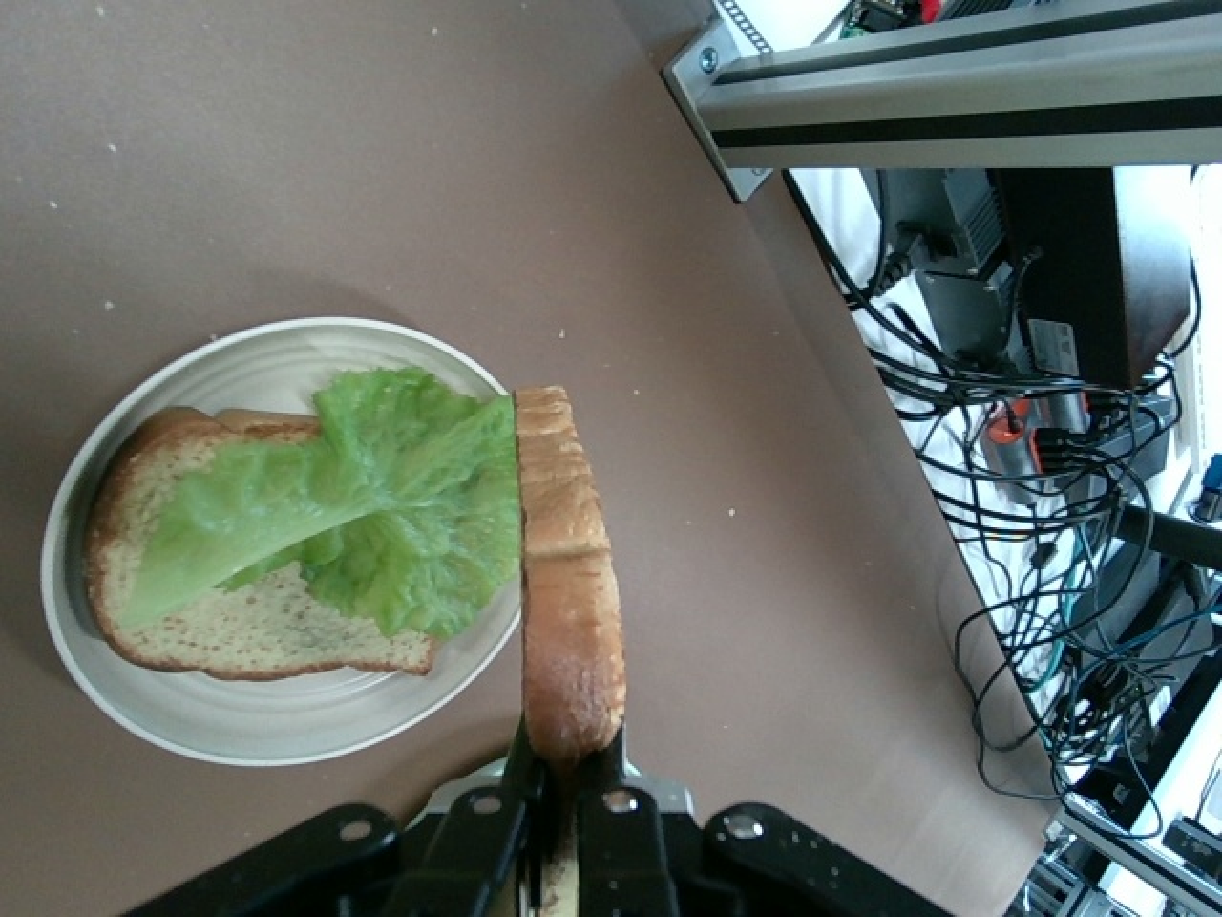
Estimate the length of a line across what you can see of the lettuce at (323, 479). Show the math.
Actual size: about 8.7 cm
Edge pixels: (319, 598), (327, 386)
Size in the image = sqrt((327 - 319)^2 + (598 - 386)^2) = 212 px
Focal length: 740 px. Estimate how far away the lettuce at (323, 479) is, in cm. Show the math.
Depth = focal length * actual size / size in the image = 740 * 8.7 / 212 = 30.4 cm
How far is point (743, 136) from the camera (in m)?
0.35
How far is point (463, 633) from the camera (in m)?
0.36
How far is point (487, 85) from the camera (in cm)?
30.8
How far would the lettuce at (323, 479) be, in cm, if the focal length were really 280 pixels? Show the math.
Depth = focal length * actual size / size in the image = 280 * 8.7 / 212 = 11.5 cm
